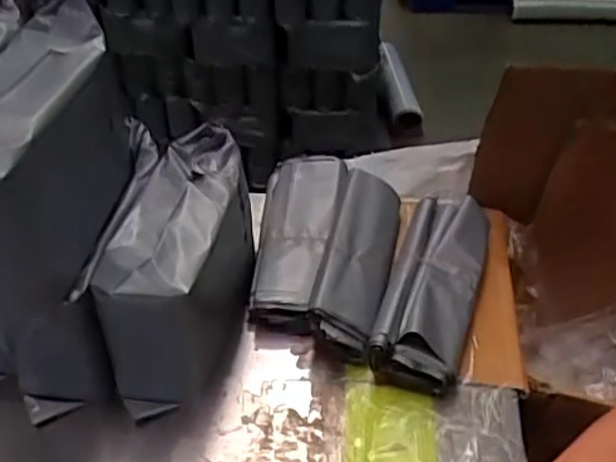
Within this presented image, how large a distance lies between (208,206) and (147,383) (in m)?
0.147

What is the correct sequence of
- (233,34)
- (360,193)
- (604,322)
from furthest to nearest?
(233,34) > (604,322) > (360,193)

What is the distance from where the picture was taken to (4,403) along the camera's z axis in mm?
583

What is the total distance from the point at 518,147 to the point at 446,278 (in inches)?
5.85

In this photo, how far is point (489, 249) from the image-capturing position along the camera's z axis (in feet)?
2.100

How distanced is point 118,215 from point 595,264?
1.509 ft

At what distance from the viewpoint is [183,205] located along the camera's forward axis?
0.572m

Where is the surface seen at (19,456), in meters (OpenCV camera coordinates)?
(-0.236, 0.184, 0.605)

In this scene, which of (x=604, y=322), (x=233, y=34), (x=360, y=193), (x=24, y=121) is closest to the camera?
(x=24, y=121)

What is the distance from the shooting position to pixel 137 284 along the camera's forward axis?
0.495 metres

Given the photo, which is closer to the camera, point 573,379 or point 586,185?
point 586,185

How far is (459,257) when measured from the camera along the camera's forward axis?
61.1 centimetres

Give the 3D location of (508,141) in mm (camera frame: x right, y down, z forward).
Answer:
(180, -81, 638)

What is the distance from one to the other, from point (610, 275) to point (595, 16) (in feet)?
2.880

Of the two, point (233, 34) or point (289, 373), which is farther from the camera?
point (233, 34)

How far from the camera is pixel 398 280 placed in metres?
0.594

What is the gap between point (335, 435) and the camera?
550 mm

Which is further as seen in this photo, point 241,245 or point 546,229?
point 546,229

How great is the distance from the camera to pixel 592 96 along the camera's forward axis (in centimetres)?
61.3

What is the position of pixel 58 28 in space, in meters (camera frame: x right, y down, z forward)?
(-0.185, -0.151, 0.541)

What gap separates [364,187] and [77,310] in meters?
0.268

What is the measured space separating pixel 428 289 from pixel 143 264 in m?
0.226

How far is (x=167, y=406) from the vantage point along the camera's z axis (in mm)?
575
